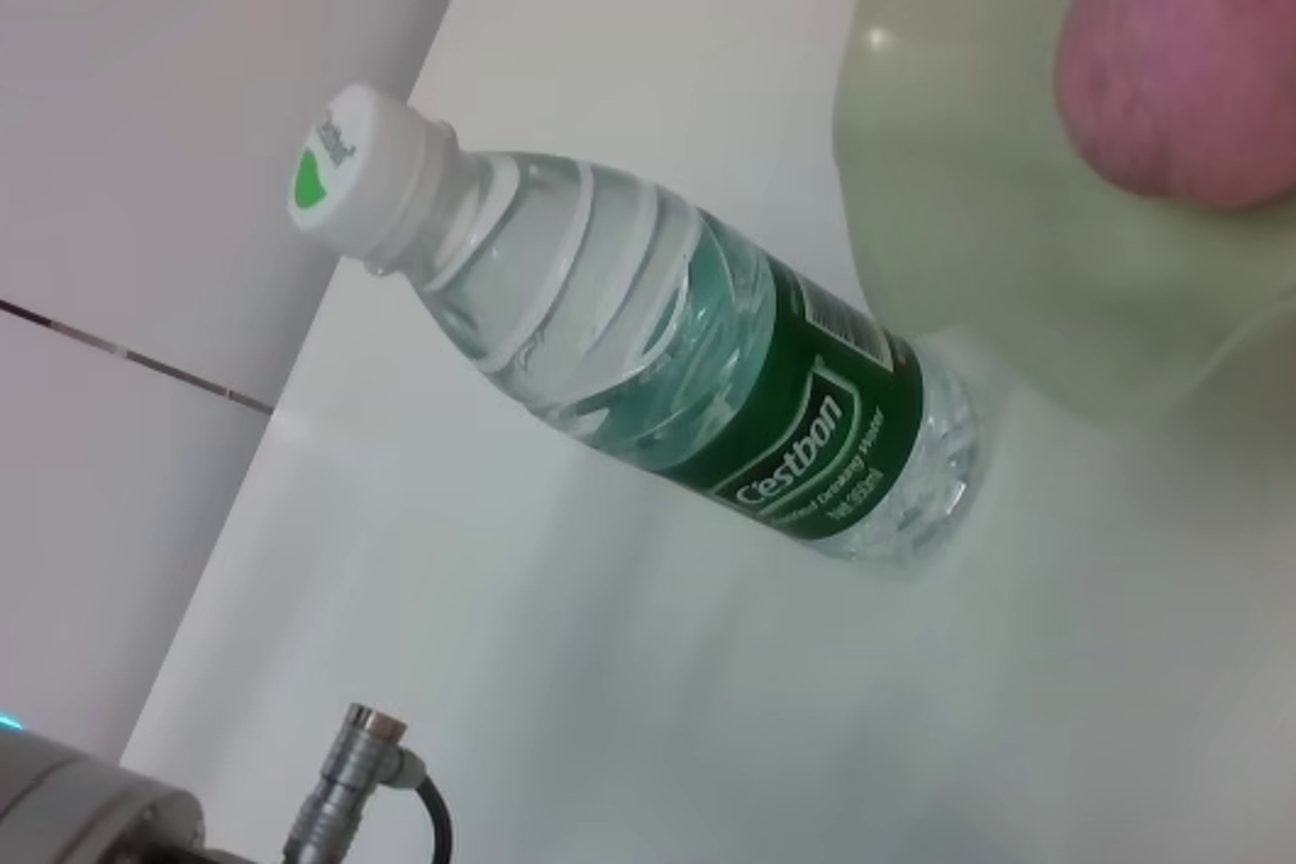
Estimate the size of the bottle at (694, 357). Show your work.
Real size: about 17.9 cm
Opposite edges: (310, 133), (959, 511)
Size in the image = sqrt((959 - 310)^2 + (511 - 133)^2) = 751 px
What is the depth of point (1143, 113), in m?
0.31
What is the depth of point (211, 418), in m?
0.74
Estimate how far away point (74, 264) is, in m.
0.68
